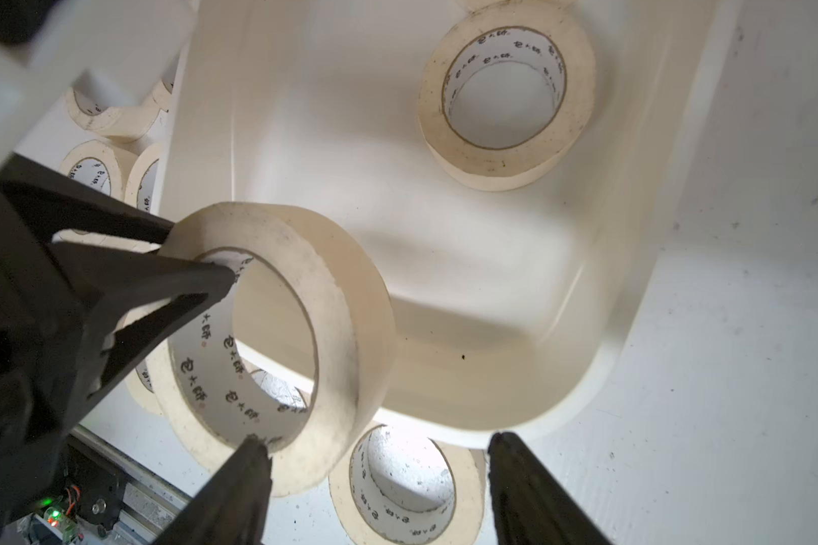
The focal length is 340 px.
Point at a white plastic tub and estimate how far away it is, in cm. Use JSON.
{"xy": [515, 273], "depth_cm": 25.8}
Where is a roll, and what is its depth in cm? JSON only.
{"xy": [522, 31], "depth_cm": 23.5}
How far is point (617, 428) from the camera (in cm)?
23.5
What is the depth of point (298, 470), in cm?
13.6
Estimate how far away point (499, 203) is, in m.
0.27
